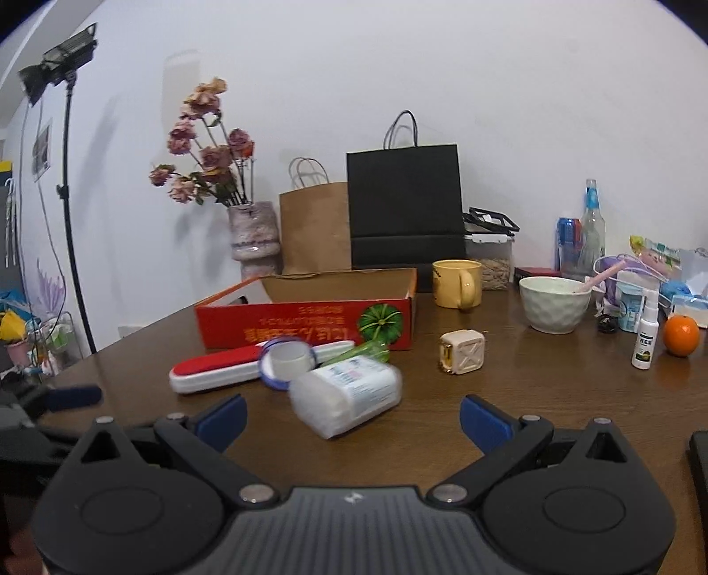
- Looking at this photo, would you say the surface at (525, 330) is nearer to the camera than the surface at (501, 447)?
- Nope
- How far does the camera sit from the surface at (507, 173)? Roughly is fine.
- The surface at (507, 173) is at a depth of 685 mm.
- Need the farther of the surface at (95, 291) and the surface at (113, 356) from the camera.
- From the camera's viewpoint, the farther of the surface at (95, 291) and the surface at (113, 356) is the surface at (95, 291).
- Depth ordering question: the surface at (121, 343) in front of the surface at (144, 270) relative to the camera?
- Yep
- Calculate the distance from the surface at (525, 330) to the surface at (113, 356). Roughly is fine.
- Measured in 3D, the distance from the surface at (525, 330) to the surface at (113, 356) is 708 mm.
